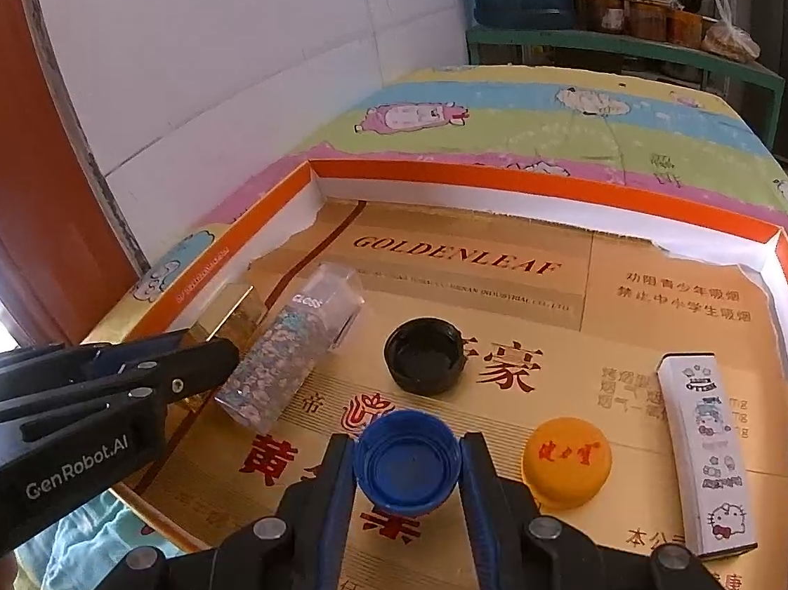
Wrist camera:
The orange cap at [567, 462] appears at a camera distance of 12.6 centimeters.
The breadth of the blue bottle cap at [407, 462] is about 3.0 centimeters.
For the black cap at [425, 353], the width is 3.1 centimeters.
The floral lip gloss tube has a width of 2.5 centimeters.
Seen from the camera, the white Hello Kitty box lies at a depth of 11.7 centimeters.
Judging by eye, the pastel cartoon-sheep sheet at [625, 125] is 35.0 centimeters from the camera.
